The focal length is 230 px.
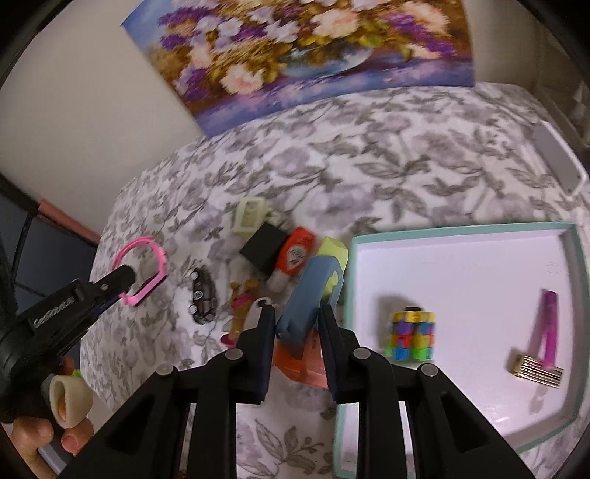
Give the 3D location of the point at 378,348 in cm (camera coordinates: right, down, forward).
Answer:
(7.6, 8.6, 18.2)

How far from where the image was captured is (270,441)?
7.14 inches

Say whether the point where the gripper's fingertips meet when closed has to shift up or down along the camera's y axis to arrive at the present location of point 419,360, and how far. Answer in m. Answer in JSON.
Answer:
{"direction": "down", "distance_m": 0.046}

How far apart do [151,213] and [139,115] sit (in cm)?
29.3

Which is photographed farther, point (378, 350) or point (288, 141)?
point (288, 141)

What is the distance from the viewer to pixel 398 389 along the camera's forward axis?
0.202ft

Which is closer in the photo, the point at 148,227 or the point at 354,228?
the point at 354,228

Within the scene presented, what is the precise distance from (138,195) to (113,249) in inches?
6.73

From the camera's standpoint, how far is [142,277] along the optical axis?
359 millimetres

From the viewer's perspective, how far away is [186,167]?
0.44m

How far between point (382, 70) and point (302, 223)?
1.023ft

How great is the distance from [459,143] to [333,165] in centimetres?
18.1

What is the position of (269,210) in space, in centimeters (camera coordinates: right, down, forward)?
(-3.0, -5.2, 27.1)

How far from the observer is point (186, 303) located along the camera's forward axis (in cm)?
29.3

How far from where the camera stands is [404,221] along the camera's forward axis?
216 millimetres

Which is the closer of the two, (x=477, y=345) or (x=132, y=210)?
(x=477, y=345)

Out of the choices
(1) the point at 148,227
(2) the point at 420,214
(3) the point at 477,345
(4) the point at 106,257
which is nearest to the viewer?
(3) the point at 477,345

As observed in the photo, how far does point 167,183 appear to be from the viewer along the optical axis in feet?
1.48

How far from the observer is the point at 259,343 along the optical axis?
3.34 inches

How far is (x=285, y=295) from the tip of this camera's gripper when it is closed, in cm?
11.2

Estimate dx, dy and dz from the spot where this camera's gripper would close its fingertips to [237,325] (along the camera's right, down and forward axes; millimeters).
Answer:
(-56, 34, 80)

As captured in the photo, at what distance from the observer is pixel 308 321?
11.0cm

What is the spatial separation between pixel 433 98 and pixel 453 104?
0.04m

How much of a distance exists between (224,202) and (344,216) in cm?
18.3

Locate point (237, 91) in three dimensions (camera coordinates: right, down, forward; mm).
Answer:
(-110, -312, 346)

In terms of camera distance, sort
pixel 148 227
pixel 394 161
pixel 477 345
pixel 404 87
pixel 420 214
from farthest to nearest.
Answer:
pixel 148 227 → pixel 404 87 → pixel 394 161 → pixel 420 214 → pixel 477 345

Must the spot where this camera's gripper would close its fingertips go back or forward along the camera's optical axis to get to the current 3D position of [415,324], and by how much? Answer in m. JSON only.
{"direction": "forward", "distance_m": 0.020}
